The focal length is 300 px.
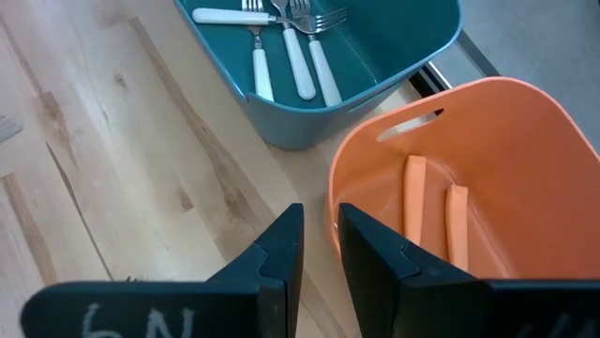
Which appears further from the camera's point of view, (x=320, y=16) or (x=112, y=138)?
(x=320, y=16)

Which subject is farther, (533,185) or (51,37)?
(51,37)

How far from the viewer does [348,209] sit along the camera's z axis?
0.330 ft

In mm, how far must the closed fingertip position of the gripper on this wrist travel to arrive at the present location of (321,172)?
198

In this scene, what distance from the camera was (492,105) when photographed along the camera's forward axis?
23.8cm

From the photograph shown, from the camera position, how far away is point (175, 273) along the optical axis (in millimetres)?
262

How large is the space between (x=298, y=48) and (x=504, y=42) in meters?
1.67

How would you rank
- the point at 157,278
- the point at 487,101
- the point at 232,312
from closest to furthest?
the point at 232,312 → the point at 487,101 → the point at 157,278

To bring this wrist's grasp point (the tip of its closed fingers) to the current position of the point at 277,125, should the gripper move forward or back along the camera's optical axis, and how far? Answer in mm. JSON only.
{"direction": "forward", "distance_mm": 123}

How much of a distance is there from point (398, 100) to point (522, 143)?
134 millimetres

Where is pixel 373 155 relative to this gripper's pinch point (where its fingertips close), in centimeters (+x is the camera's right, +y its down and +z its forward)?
(5.2, -2.9, 15.1)

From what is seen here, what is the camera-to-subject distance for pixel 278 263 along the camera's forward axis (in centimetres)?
6.5

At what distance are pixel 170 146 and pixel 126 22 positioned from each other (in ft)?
0.52

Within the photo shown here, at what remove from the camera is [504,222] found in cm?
28.2

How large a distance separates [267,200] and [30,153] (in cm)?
22.1

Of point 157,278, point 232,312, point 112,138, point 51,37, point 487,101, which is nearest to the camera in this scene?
point 232,312

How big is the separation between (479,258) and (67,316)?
33.3 centimetres

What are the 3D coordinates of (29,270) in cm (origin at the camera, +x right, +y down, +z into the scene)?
(-22.1, 8.4, 24.9)

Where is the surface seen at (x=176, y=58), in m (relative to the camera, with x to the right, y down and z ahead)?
(-0.130, -0.117, 0.325)

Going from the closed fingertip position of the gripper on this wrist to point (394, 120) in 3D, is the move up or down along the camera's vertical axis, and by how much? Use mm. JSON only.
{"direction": "up", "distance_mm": 51}

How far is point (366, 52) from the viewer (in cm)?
34.2

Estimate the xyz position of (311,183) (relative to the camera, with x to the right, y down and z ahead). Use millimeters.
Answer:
(12, 15, 301)

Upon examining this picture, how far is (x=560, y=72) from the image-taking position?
151.3cm

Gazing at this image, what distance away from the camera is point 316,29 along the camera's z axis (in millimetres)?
343

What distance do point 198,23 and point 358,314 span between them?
34.5 centimetres

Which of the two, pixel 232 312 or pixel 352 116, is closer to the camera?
pixel 232 312

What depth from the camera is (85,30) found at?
0.32 meters
